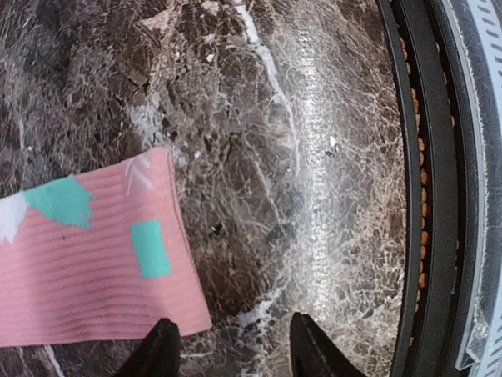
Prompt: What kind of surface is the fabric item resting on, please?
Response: A dark, marble-patterned surface

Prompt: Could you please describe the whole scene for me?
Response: A pink ribbed piece of fabric, which looks like part of a sock, lies at the left on a dark, marbled surface with pale veins. It has teal and white patches. Black and silvery strips run along the right side, and two dark gripper tips show at the bottom edge.

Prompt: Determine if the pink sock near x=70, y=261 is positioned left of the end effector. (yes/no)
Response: Yes

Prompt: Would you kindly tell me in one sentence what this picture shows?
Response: The picture shows a pink ribbed fabric item with teal and white patches, probably a sock, on a marbled surface in front of two dark gripper tips.

